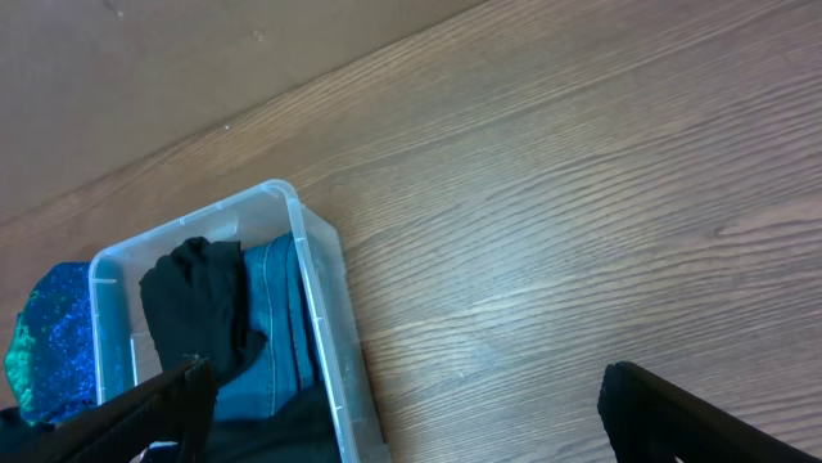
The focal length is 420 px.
Query: How far to the left or right of where the gripper is pointing is the container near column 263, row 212?
Result: 16.3 cm left.
Query: Advance the TCP 40 cm along its approach direction: would it remain short of the blue cloth near column 284, row 372? Reply YES or NO.
Result: NO.
Query: If I'm looking through this camera, how far away is the black garment near column 193, row 287?
Result: ~45.5 cm.
Query: Does the blue cloth near column 284, row 372 lie left or right of the jaws?
Result: Left.
Query: My fingers vs the black garment near column 193, row 287: how far apart, left to right?
Result: 23.7 cm left.
Query: How far past the fingertips, in the pointing direction, is the container?
Result: ~36.0 cm.
